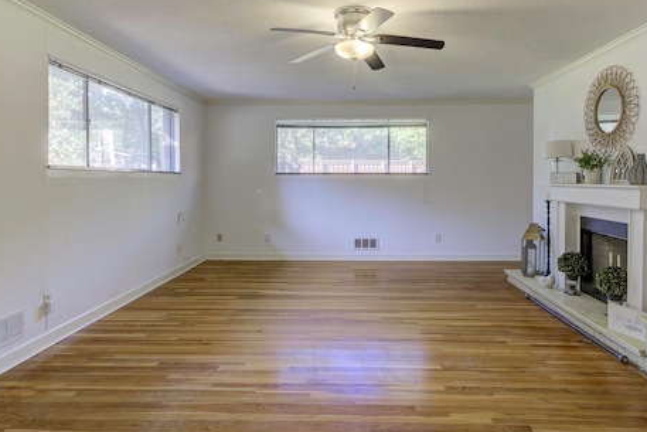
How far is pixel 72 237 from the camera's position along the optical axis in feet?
10.7

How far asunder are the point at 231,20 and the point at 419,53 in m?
1.68

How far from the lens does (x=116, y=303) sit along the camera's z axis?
12.8ft

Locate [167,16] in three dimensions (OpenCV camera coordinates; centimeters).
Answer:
(-109, -141, 268)

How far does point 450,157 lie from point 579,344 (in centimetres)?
333

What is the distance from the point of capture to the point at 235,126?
5.93 meters

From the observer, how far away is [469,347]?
115 inches

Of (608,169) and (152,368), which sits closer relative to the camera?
(152,368)

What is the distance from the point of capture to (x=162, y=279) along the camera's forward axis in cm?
479

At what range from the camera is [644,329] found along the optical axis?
2511 millimetres

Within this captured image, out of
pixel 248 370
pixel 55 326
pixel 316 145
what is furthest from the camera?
pixel 316 145

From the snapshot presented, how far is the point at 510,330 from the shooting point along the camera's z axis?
10.5 ft

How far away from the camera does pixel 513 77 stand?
4180 mm

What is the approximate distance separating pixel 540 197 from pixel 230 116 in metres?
4.45

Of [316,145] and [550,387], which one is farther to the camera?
[316,145]

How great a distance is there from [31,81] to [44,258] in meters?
1.27

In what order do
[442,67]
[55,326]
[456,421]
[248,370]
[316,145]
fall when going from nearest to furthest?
[456,421]
[248,370]
[55,326]
[442,67]
[316,145]

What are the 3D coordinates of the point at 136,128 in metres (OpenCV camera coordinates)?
(-2.00, -0.96, 4.23)

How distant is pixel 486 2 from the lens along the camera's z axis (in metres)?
2.34

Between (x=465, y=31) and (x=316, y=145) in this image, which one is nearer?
(x=465, y=31)

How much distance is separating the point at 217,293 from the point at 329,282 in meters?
1.28

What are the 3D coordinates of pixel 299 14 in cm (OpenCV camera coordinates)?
(-16, -140, 259)

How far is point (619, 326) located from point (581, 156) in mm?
1627
